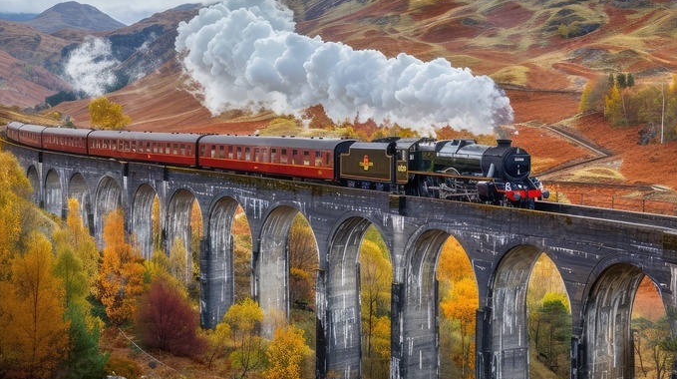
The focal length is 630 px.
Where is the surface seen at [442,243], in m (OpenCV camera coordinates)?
(4.30, 2.26, 26.58)

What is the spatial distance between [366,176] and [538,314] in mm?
20376

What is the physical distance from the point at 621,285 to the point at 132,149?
115ft

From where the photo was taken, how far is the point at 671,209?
2294 inches

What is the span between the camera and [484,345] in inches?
920

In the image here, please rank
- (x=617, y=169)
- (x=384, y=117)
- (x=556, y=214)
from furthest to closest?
1. (x=617, y=169)
2. (x=384, y=117)
3. (x=556, y=214)

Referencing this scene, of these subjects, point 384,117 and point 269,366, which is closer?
point 269,366

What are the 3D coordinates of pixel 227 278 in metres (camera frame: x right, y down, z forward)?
(-6.72, 5.40, 37.97)

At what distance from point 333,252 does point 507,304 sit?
9.25m

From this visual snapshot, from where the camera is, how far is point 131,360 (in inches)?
1174

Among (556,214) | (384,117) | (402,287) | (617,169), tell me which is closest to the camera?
(556,214)

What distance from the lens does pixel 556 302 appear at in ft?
139

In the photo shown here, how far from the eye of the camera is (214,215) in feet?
121

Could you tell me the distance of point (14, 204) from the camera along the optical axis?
3236cm

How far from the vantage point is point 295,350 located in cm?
2907

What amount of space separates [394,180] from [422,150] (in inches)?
69.0

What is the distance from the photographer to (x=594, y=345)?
65.6ft

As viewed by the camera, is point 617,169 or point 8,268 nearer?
point 8,268

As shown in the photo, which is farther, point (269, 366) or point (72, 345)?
point (269, 366)

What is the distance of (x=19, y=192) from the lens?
41723 mm

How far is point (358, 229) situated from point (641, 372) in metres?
20.5

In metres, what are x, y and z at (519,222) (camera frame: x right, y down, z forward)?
(6.11, 1.12, 21.66)

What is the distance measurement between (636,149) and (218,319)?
61858 millimetres
